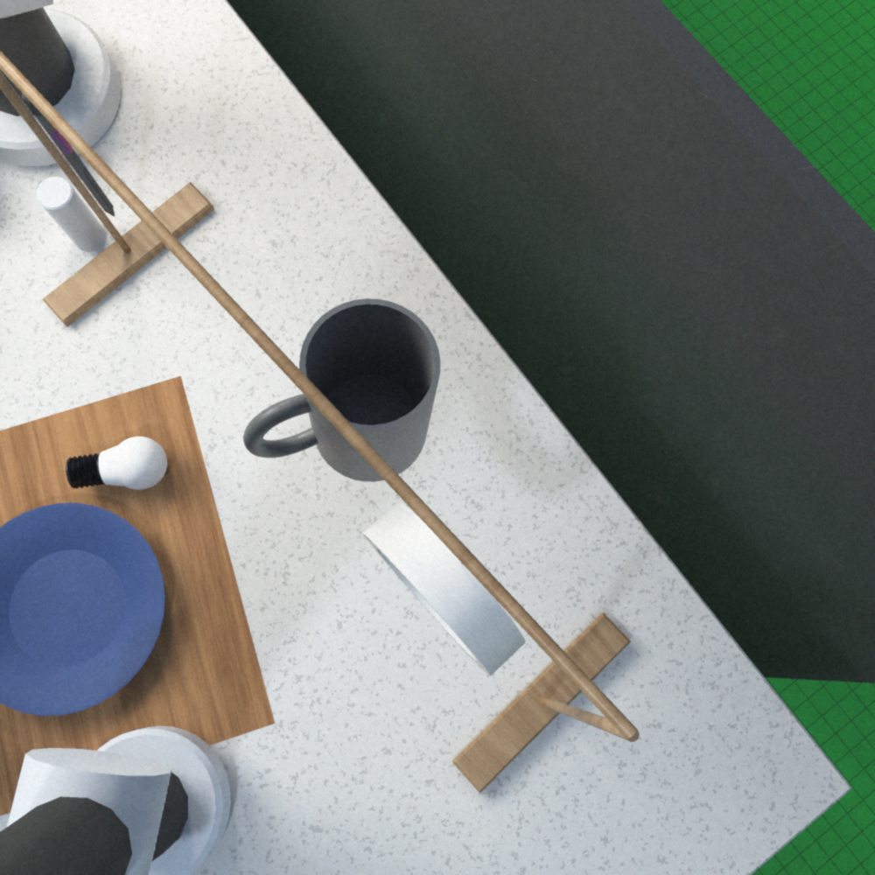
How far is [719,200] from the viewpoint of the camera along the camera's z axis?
60.8cm

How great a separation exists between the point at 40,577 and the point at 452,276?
0.737 m

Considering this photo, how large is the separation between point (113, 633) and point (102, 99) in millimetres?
451

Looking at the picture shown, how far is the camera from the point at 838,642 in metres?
0.895

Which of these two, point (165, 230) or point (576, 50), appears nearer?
point (165, 230)

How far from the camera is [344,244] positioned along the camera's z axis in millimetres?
782

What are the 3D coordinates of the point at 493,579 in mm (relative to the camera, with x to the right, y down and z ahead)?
(24, 61, 390)

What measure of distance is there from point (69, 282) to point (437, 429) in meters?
0.332

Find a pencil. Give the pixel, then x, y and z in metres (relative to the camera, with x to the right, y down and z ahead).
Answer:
(72, 158), at (-0.210, -0.160, 0.522)

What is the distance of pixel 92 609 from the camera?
70.3cm

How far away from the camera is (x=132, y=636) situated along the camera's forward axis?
2.269 feet

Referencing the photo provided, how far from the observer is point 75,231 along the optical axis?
742 millimetres

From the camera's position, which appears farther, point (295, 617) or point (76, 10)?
point (76, 10)

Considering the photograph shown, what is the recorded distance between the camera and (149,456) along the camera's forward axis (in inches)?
27.48

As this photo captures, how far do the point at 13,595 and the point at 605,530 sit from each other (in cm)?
46.7

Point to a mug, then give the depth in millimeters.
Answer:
(365, 384), 541 millimeters

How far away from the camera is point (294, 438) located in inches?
19.77

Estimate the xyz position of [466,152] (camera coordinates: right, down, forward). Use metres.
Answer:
(0.031, -0.297, 0.944)

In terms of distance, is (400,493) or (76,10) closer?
(400,493)
